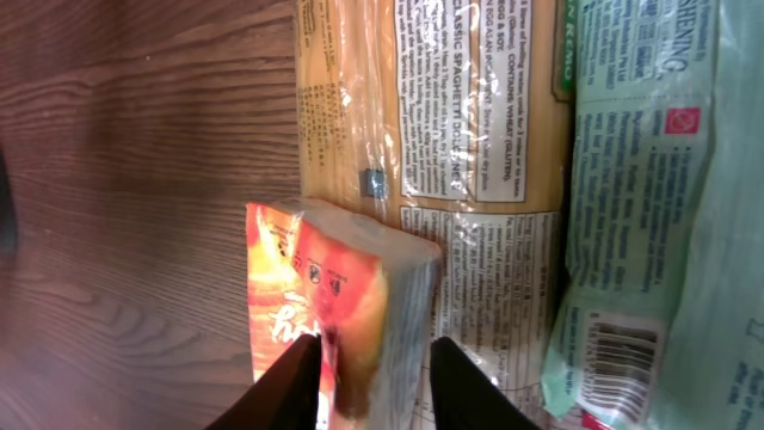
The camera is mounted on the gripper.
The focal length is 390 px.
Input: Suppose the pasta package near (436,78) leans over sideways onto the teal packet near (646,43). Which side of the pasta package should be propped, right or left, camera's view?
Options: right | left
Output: right
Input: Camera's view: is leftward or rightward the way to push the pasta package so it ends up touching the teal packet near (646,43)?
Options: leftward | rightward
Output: rightward
